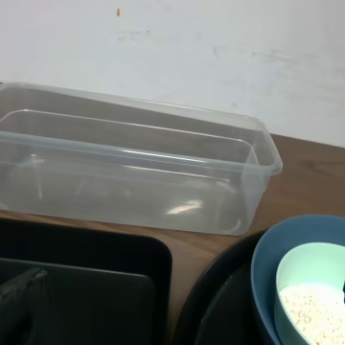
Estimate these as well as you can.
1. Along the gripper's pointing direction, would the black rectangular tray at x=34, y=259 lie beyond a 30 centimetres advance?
No.
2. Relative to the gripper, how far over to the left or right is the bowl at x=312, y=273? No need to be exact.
Right by 0.11 metres.
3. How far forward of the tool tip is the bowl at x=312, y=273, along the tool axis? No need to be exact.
0.15 metres.
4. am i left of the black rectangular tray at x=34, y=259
No.
